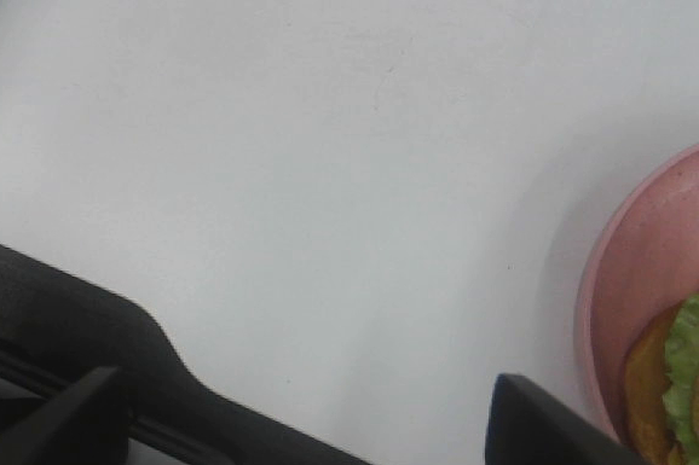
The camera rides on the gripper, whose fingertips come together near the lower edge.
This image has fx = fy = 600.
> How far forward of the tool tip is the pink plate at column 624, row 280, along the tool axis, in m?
0.165 m forward.
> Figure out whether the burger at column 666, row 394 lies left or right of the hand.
Right, I think.
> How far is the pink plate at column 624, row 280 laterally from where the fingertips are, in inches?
Approximately 5.7 in to the right.
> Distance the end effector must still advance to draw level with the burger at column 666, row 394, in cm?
Something like 13.9 cm.
